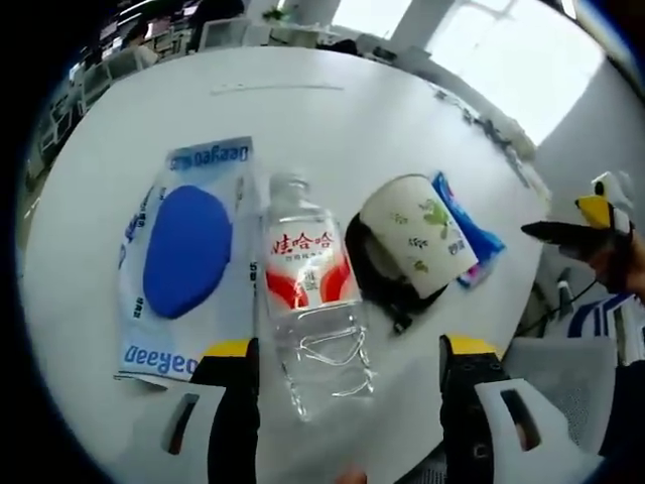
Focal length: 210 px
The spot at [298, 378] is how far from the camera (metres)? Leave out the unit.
0.123
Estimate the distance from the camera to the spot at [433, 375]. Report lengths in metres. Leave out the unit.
0.152
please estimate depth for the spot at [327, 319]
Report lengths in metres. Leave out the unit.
0.103
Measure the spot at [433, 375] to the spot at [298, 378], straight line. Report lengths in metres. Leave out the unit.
0.115
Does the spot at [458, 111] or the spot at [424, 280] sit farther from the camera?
spot at [458, 111]
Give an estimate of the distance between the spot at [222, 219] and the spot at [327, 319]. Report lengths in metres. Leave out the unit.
0.115
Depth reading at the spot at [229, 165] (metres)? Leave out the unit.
0.169
